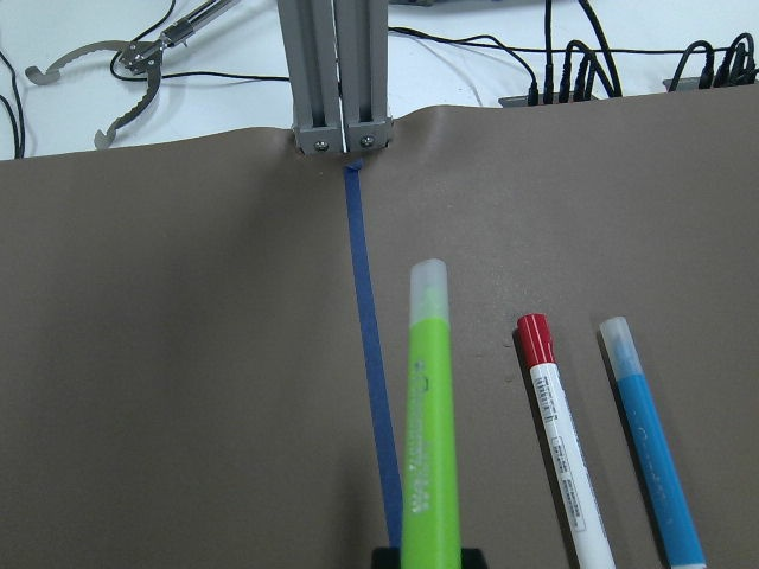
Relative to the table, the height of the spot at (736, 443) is 0.0 cm.
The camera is 29.7 cm above the table.
